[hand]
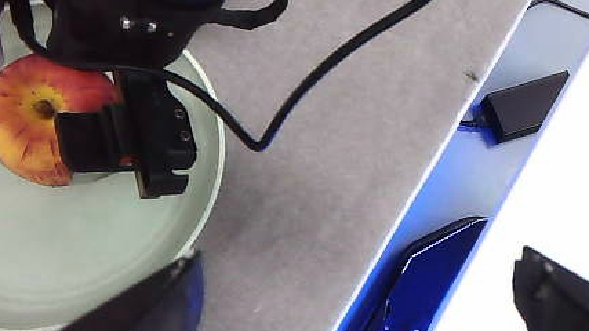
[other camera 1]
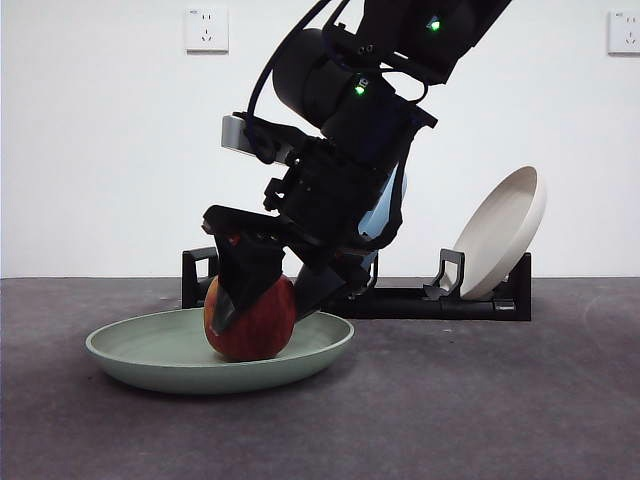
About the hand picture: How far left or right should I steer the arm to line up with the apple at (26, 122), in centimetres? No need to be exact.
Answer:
18 left
